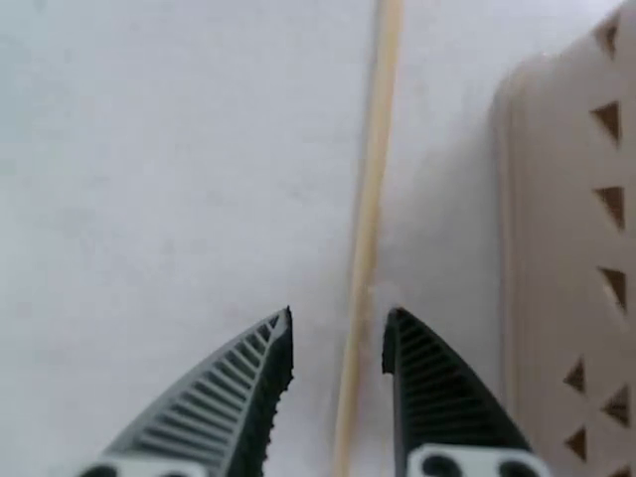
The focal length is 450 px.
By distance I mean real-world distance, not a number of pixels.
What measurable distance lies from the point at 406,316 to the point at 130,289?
0.287 ft

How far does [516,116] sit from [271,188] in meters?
0.077

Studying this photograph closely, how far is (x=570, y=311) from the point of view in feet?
0.351

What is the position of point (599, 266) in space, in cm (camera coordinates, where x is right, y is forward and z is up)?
(5.9, 9.5, -0.6)

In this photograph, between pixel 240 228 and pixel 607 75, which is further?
pixel 240 228

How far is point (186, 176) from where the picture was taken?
0.467 ft

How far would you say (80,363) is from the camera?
146mm

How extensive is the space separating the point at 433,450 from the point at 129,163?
120mm

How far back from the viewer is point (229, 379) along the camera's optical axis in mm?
99

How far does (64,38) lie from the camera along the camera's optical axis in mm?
142

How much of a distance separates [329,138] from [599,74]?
7.2cm

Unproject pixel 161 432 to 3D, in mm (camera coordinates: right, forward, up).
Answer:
(-29, 84, -36)

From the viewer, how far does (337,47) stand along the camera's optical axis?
138 mm

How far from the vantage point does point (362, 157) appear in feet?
0.453

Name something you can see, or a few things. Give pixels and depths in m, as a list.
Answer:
- basket wall [566,249]: 0.109 m

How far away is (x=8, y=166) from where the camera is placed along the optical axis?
144 mm

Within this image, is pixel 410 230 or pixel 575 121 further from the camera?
pixel 410 230

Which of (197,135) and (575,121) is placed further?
(197,135)
